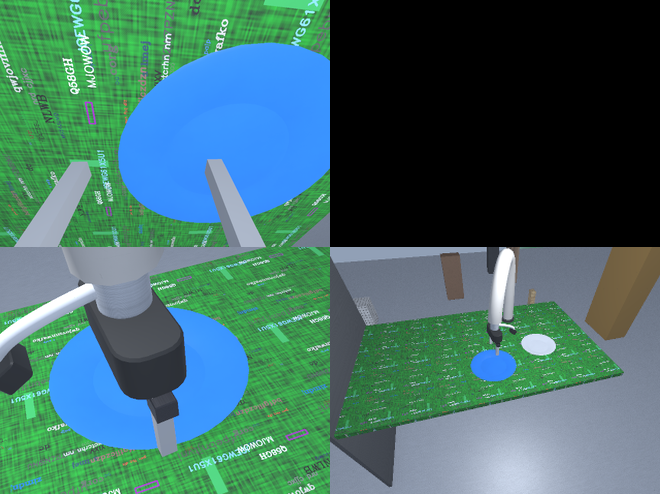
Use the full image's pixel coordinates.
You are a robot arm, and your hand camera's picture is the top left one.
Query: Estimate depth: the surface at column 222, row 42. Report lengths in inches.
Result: Around 5.1 in
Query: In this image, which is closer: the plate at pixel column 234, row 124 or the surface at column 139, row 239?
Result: The plate at pixel column 234, row 124
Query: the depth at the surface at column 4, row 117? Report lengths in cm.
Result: Around 15.5 cm
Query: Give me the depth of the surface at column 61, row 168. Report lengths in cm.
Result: Around 19.4 cm
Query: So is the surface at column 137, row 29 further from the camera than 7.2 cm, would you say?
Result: Yes
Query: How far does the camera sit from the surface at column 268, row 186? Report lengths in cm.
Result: Around 21.9 cm
